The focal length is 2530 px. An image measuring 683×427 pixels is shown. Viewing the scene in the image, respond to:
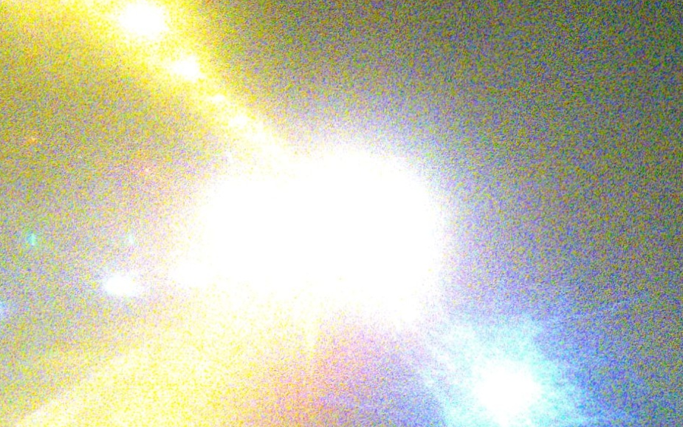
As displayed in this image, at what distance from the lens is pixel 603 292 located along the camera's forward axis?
91.6ft

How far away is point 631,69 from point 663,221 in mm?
2094

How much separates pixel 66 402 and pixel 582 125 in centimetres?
976

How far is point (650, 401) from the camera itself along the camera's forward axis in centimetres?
2160

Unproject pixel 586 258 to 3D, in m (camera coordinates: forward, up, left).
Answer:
(30.41, -0.54, -2.93)

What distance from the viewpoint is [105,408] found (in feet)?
72.5

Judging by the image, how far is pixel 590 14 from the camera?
27005 mm

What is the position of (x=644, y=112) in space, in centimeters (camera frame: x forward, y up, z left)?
(2466, 97, -294)

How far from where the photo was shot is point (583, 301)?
99.5 ft

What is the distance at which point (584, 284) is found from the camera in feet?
99.2

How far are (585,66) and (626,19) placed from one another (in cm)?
443

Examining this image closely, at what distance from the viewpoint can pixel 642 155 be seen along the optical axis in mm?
24953

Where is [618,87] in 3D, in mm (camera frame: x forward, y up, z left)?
(26263, 1287, -2859)

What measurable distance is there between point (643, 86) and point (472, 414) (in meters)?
4.19

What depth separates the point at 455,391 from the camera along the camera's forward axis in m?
25.3

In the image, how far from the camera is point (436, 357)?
1279 inches
